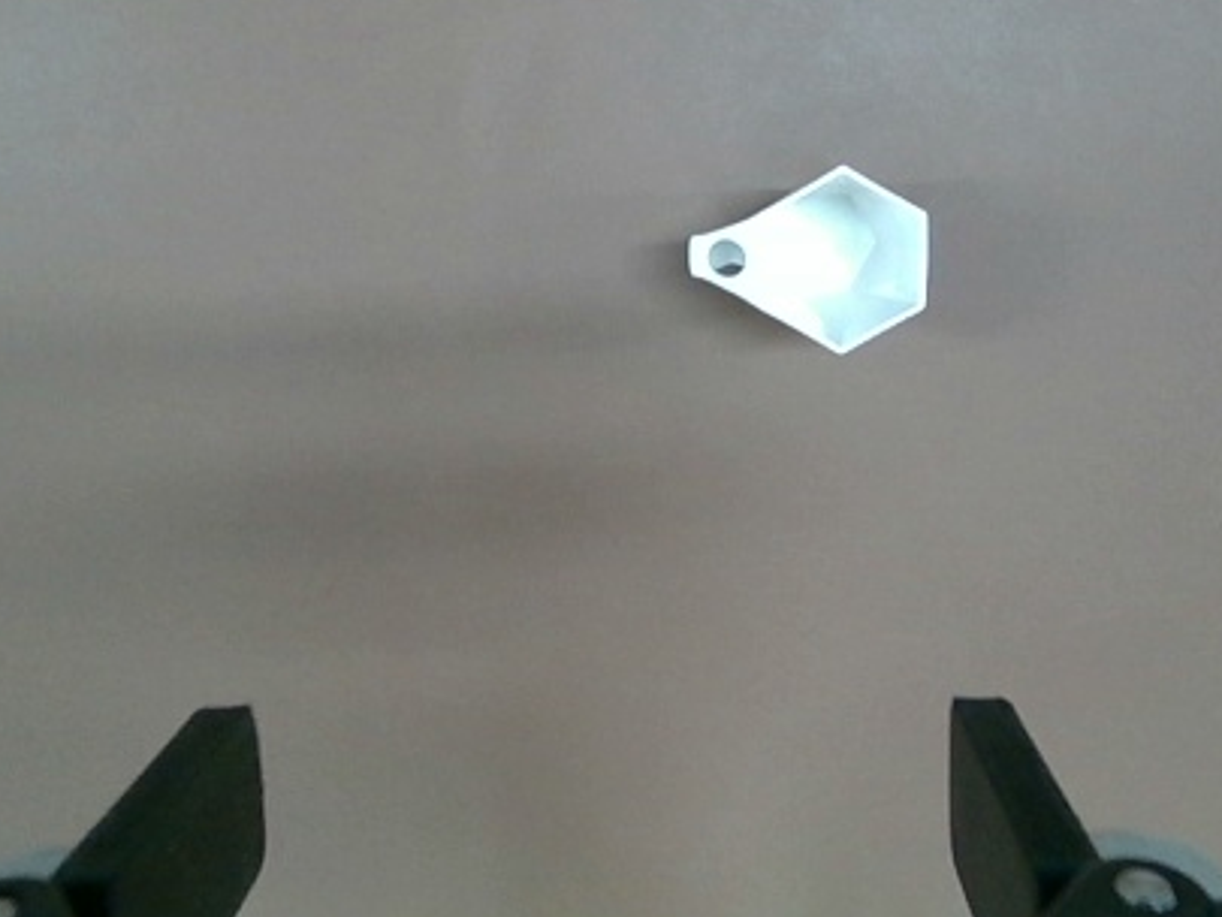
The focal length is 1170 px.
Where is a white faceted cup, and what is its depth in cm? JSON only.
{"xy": [834, 263], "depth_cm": 59.8}
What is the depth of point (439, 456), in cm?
66.6
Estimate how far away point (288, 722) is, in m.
0.692
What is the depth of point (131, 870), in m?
0.115
